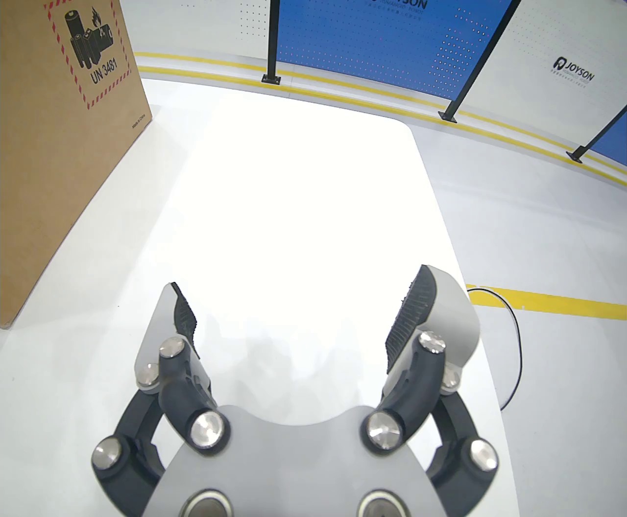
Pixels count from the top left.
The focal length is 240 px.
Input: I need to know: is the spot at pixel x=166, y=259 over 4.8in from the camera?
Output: Yes.
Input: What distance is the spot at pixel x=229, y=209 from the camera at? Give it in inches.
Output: 10.4in.
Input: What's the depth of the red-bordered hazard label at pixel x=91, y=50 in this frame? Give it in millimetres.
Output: 196mm.
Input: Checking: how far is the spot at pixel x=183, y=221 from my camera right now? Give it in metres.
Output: 0.250m.
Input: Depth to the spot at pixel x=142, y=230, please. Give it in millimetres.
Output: 238mm.
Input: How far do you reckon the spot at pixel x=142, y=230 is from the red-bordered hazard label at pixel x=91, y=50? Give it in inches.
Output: 6.9in.
